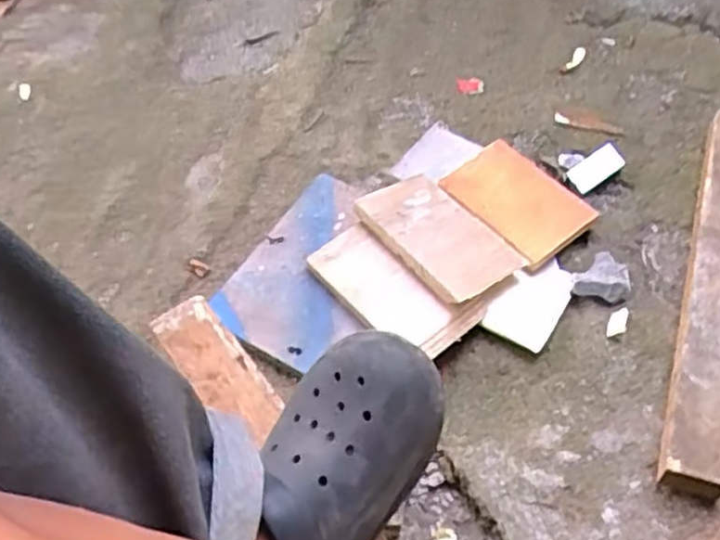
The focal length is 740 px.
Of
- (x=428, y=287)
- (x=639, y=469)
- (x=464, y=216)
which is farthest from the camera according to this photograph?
(x=464, y=216)

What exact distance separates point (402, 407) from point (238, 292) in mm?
394

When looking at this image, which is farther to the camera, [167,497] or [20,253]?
[167,497]

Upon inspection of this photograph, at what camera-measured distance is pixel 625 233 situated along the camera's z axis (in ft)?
2.948

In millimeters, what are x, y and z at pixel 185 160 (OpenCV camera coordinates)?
(-247, -154, 1041)

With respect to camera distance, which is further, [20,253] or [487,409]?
[487,409]

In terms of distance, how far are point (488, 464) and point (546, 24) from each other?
0.760 m

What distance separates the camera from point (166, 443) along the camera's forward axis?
384mm

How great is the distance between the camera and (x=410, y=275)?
2.712 ft

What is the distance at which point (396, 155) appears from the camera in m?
1.030

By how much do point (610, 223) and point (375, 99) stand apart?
0.394 meters

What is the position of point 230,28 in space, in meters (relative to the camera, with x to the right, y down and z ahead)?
(-0.216, -0.404, 1.221)

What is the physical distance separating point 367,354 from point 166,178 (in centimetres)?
60.3

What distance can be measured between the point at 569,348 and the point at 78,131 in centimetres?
76.5

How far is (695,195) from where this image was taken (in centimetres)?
91.9

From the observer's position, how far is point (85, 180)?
3.403 ft

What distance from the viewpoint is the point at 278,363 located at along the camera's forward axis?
2.660ft

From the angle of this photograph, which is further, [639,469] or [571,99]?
[571,99]

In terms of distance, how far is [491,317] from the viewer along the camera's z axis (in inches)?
32.17

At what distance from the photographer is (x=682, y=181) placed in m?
0.944

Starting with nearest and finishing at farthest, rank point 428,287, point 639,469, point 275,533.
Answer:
1. point 275,533
2. point 639,469
3. point 428,287

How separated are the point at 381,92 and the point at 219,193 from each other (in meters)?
0.295

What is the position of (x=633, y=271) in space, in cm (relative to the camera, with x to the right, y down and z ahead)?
(31.8, 0.2, 85.7)
